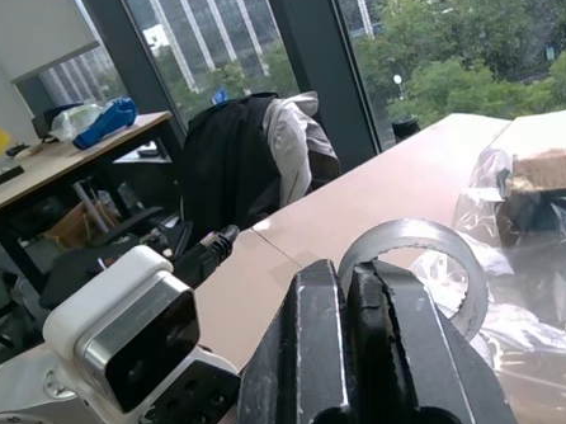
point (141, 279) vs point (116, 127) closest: point (141, 279)
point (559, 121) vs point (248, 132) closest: point (559, 121)
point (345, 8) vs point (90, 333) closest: point (90, 333)
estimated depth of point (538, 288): 0.344 m
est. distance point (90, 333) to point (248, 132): 0.899 m
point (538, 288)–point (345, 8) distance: 1.079 m
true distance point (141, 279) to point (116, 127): 1.622 m
